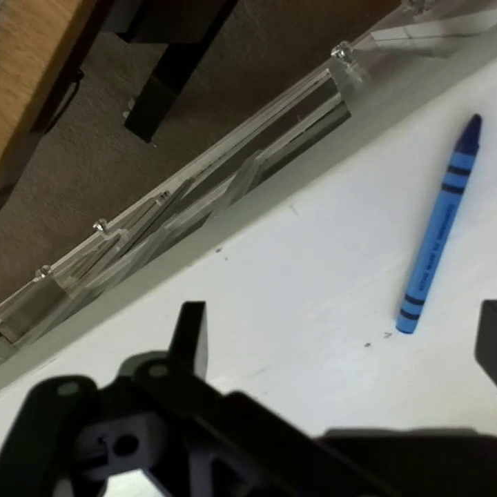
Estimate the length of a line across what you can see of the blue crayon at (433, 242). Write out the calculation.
True size ≈ 8.7 cm
Opposite edges: (403, 332), (477, 115)
Size in the image = √((477 - 403)² + (332 - 115)²) = 229 px
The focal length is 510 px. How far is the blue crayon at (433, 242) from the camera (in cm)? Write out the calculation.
Distance from the camera = focal length · true size / size in the image = 510 · 8.7 / 229 = 19.4 cm
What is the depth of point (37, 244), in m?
1.320
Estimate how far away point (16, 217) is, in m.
1.292
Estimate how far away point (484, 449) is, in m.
0.092
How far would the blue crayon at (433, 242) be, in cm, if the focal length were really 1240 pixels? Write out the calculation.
Distance from the camera = focal length · true size / size in the image = 1240 · 8.7 / 229 = 47.1 cm
